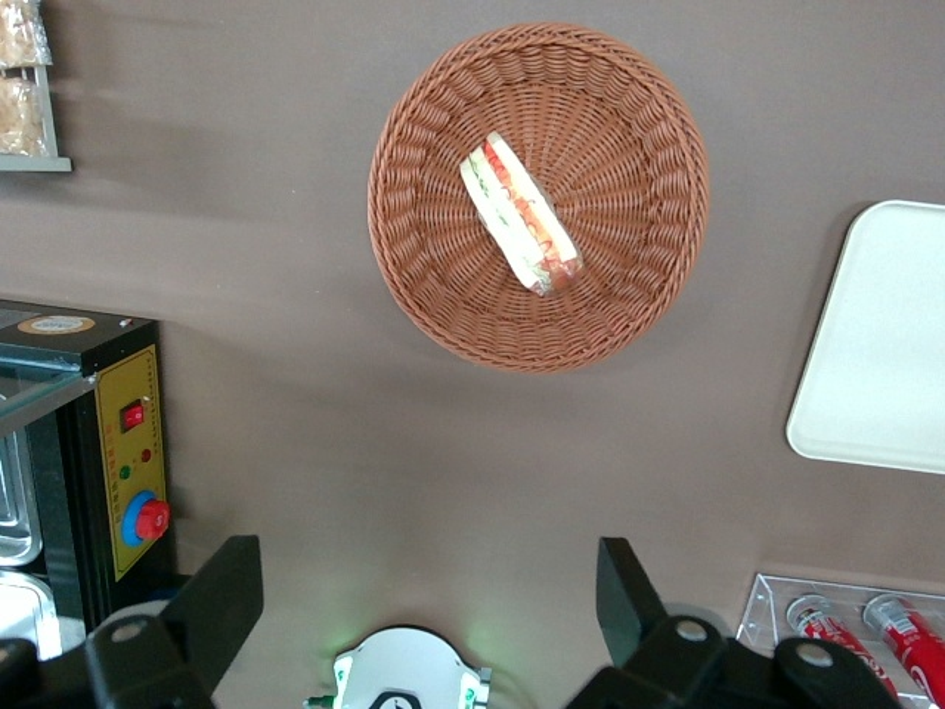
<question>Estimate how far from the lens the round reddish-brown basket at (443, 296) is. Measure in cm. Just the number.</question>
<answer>55.8</answer>
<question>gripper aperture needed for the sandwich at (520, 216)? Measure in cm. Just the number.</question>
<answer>5.1</answer>
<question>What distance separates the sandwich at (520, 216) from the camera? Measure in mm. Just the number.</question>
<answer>458</answer>
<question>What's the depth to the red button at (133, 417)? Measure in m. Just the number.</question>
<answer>0.579</answer>
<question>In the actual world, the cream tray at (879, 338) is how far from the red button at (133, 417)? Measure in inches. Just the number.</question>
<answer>29.6</answer>
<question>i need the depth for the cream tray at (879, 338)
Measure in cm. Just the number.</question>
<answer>56.5</answer>
